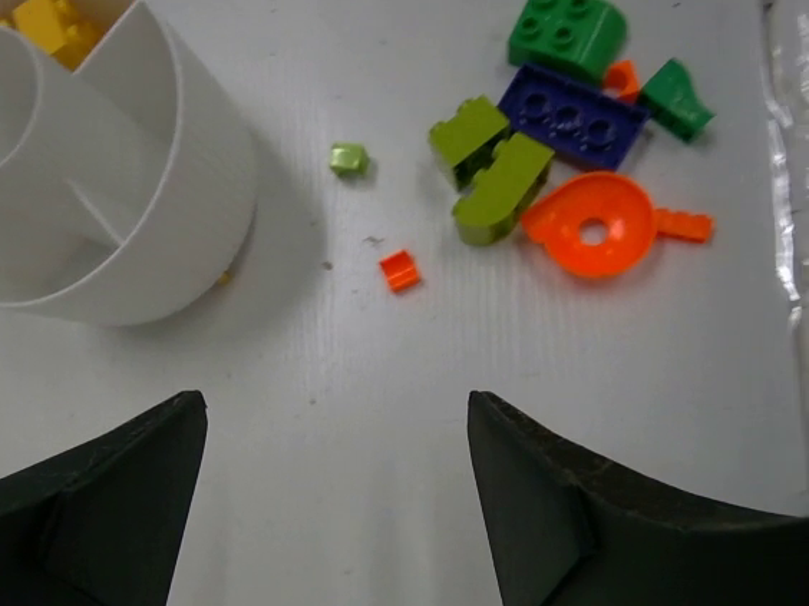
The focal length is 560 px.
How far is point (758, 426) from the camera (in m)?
0.234
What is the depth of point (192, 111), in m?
0.218
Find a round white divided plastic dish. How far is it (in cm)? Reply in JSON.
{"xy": [83, 195], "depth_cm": 22.8}
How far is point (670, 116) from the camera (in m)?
0.247
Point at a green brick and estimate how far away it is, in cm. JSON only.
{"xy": [571, 33], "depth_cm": 25.0}
